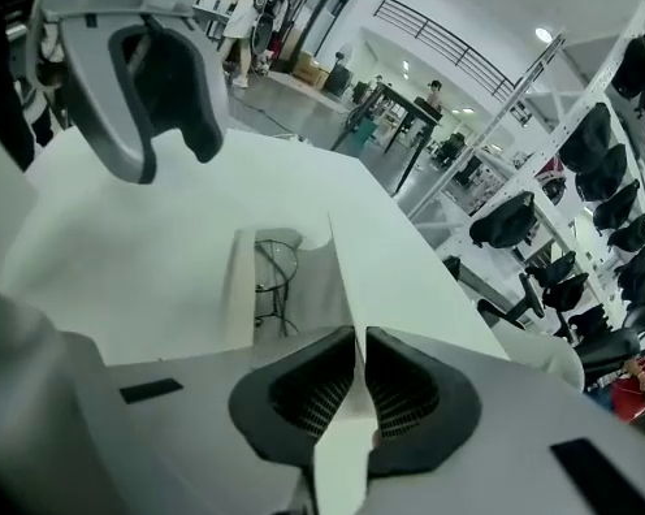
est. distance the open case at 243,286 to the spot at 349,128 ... 65.1 inches.
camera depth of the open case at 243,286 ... 6.6 inches.
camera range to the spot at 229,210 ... 8.6 inches.
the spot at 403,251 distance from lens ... 12.3 inches.
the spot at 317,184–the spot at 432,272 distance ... 10.0 inches.
